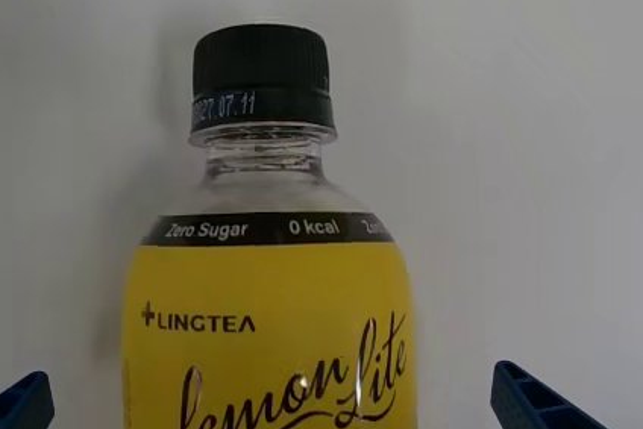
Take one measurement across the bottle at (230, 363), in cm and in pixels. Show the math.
Real span ≈ 5.7 cm
Edge pixels: (123, 368), (412, 357)
Span in pixels = sqrt((412 - 123)^2 + (368 - 357)^2) = 289 px
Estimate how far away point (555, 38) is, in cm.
18.6
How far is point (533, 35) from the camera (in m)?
0.184
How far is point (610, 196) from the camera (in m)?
0.186
